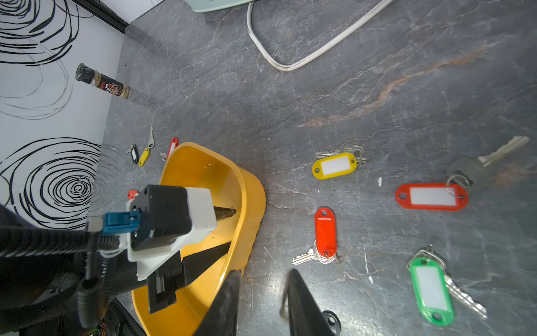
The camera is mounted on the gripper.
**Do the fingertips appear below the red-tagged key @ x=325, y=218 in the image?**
yes

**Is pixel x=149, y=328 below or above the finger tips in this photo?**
below

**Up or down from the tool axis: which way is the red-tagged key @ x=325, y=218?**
down

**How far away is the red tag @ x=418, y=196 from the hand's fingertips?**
around 6 inches

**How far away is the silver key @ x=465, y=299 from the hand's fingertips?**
around 7 inches

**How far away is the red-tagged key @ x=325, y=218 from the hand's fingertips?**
around 5 inches

